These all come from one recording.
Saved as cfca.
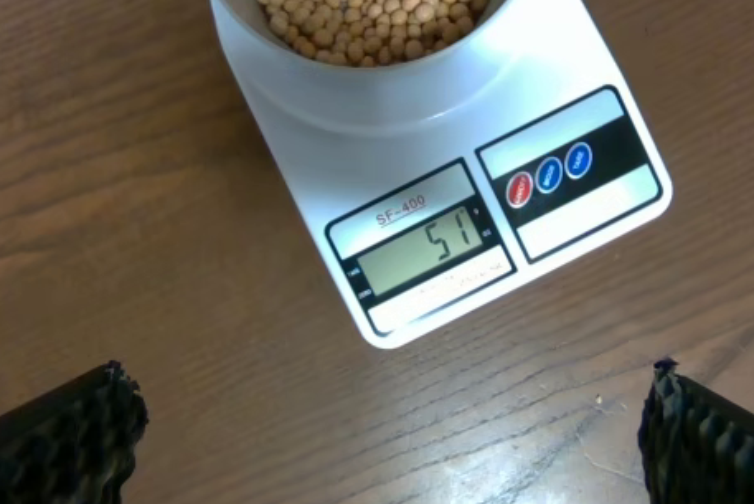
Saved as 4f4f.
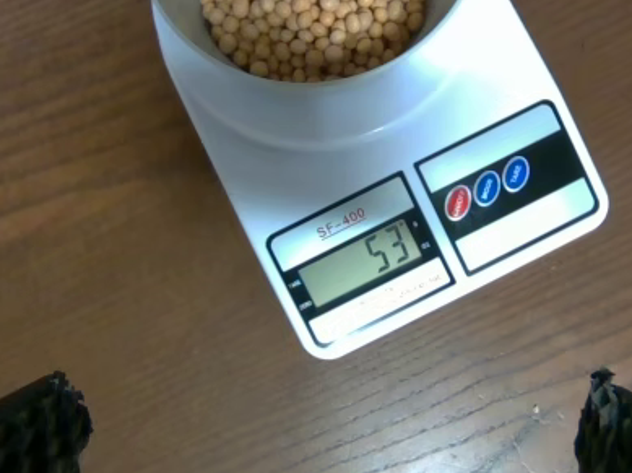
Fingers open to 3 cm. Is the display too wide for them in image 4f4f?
No.
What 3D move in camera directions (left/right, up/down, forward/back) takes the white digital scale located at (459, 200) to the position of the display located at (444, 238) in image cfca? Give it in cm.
0.6 cm left, 1.6 cm down, 0.1 cm forward.
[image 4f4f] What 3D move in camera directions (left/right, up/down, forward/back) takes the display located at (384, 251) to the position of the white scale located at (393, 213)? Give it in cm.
0.4 cm right, 1.6 cm up, 0.1 cm back.
